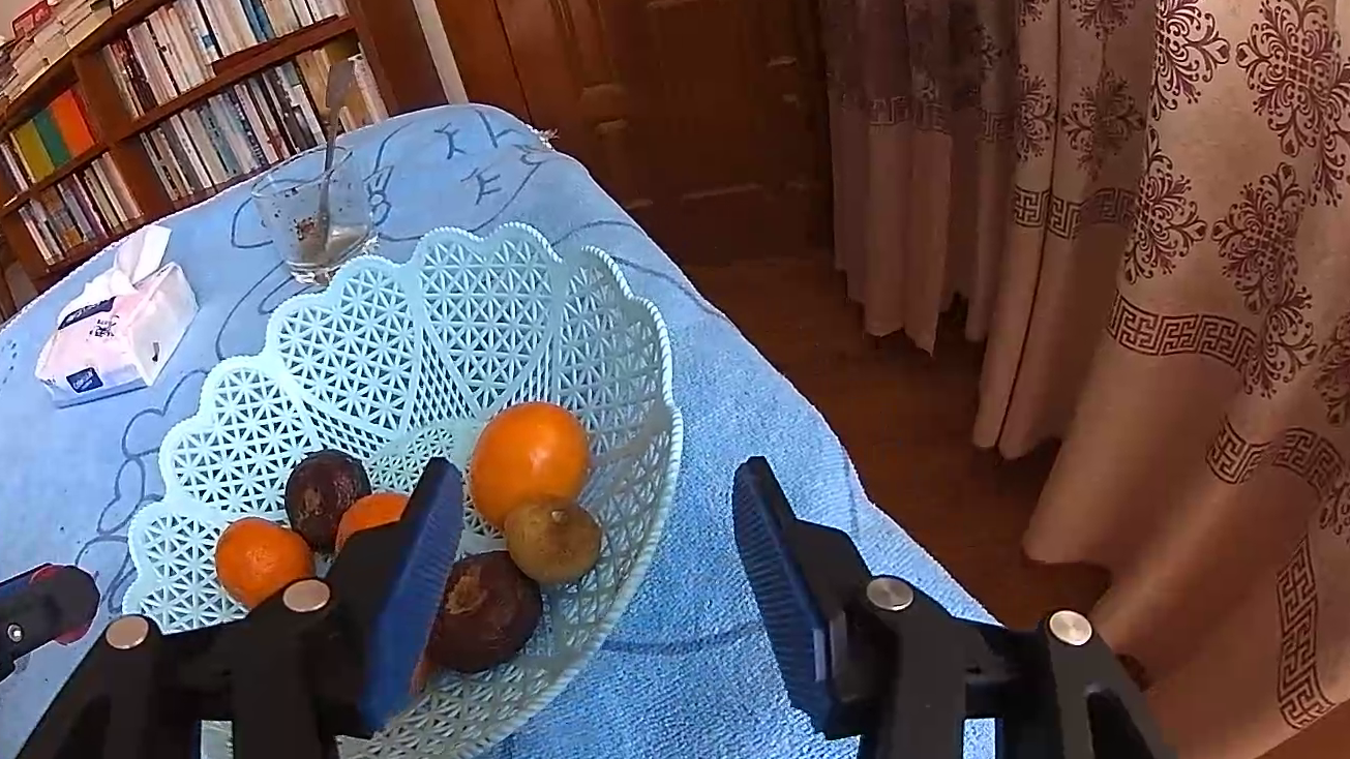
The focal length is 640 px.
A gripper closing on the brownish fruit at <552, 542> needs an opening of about 27mm.
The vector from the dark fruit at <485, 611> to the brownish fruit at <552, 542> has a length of 28mm.
